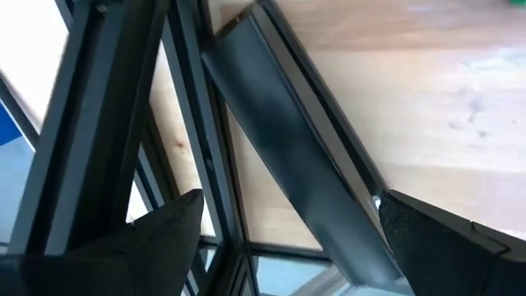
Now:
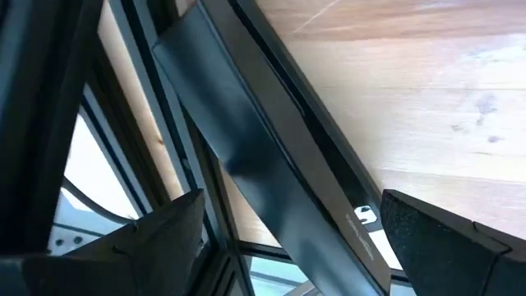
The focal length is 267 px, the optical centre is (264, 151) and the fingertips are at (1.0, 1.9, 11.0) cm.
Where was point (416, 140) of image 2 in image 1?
[417, 136]
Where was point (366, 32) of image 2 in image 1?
[378, 43]
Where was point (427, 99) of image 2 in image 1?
[427, 101]
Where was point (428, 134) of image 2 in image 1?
[428, 130]
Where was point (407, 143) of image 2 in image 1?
[409, 139]
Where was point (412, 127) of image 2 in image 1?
[414, 124]
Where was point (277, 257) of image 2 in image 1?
[284, 255]
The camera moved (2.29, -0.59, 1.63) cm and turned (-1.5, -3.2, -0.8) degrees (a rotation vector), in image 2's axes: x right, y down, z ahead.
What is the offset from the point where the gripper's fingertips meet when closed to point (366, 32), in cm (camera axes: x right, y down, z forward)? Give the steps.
In image 1: (378, 43)
Lens distortion: small
Without the rotation = (378, 43) rotated by (1.5, 3.2, 0.8) degrees = (399, 34)
Shift in x = 399 − 366 = 33 px
Pixels from centre = 399 − 264 = 135 px
Depth = (focal length × move right − pixels from centre × move ahead) / shift = (267 × 2.29 − 135 × 1.63) / 33 = (611.43 − 220.05) / 33 = 391.38 / 33 = 11.9 cm
Right of the camera = (x − centre x) × depth / focal length = (366 − 264) × 11.9 / 267 = 4.5 cm
Down from the camera = (y − centre y) × depth / focal length = (32 − 151) × 11.9 / 267 = -5.3 cm
Offset = (right, down, depth) − fingertips = (4.5, -5.3, 11.9) − (1.0, 1.9, 11.0) = (3.5, -7.2, 0.9) cm
Between the fingers? no
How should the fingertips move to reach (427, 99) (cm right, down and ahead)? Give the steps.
In image 1: (427, 101)
Lens distortion: small
Without the rotation = (427, 101) rotated by (1.5, 3.2, 0.8) degrees = (450, 94)
Shift in x = 450 − 427 = 23 px
Pixels from centre = 450 − 264 = 186 px
Depth = (focal length × move right − pixels from centre × move ahead) / shift = (267 × 2.29 − 186 × 1.63) / 23 = (611.43 − 303.18) / 23 = 308.25 / 23 = 13.4 cm
Right of the camera = (x − centre x) × depth / focal length = (427 − 264) × 13.4 / 267 = 8.2 cm
Down from the camera = (y − centre y) × depth / focal length = (99 − 151) × 13.4 / 267 = -2.6 cm
Offset = (right, down, depth) − fingertips = (8.2, -2.6, 13.4) − (1.0, 1.9, 11.0) = (7.2, -4.5, 2.4) cm
Between the fingers? no
